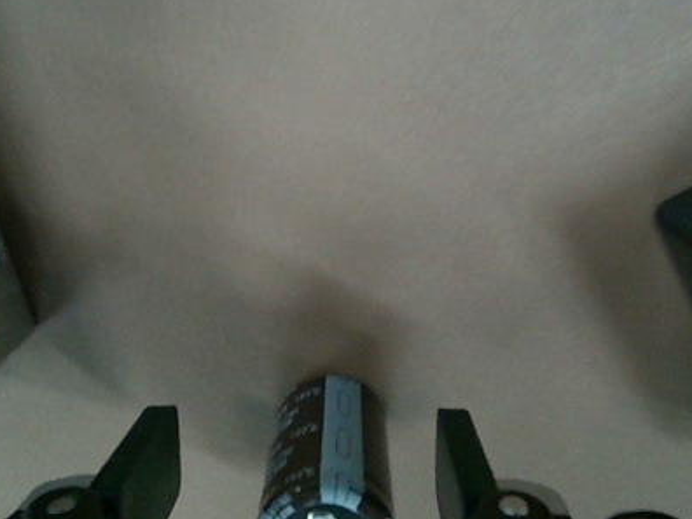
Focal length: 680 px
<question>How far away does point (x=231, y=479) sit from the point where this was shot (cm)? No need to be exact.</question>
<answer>Point (x=231, y=479) sits about 19 cm away.</answer>
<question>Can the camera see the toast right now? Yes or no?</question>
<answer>no</answer>
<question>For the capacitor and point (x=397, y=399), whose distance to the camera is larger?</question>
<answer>Looks like point (x=397, y=399).</answer>
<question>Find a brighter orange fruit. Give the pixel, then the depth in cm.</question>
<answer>I can't answer that: there isn't a brighter orange fruit in the photo.</answer>
